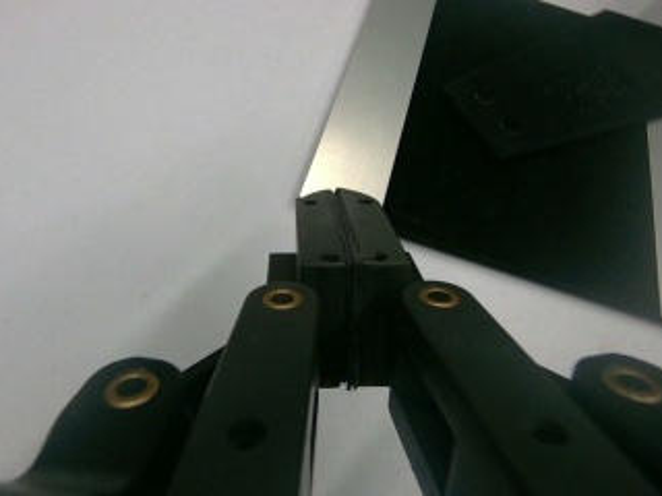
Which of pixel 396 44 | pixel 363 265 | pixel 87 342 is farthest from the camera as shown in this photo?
pixel 396 44

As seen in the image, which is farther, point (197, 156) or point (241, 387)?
point (197, 156)

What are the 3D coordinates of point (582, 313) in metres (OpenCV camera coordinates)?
(0.087, 0.023, 0.160)

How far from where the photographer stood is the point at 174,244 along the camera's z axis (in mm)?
144

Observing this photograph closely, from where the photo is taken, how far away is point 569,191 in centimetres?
17.9

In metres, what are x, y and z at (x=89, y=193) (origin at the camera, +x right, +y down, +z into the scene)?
(-0.082, -0.019, 0.147)

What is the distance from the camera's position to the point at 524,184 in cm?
17.6

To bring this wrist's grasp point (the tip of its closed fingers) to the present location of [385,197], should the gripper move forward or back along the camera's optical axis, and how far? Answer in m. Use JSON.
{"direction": "forward", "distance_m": 0.056}

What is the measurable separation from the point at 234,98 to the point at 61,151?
67mm

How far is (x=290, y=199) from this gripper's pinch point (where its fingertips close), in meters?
0.055

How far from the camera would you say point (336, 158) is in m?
0.171

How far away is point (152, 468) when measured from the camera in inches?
1.88

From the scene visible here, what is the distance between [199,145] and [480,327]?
127 millimetres

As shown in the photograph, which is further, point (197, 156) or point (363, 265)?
point (197, 156)

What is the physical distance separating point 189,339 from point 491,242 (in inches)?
4.22

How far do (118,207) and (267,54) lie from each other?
0.304 feet

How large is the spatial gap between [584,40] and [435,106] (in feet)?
0.318

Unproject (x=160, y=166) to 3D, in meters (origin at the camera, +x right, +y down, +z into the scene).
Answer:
(-0.061, -0.029, 0.157)

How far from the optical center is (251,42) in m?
0.192

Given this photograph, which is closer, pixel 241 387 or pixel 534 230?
pixel 241 387

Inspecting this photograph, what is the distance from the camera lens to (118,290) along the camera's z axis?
0.134 m

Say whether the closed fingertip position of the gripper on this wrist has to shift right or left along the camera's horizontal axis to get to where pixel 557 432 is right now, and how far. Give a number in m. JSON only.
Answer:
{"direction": "right", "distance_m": 0.027}

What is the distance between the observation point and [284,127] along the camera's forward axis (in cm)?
17.4

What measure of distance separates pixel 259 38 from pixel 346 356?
0.521 feet

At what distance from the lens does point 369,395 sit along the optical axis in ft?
0.437

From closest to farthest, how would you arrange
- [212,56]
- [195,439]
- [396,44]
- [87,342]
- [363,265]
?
[195,439] < [363,265] < [87,342] < [212,56] < [396,44]

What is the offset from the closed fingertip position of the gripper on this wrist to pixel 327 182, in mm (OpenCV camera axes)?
(0, -19, 57)
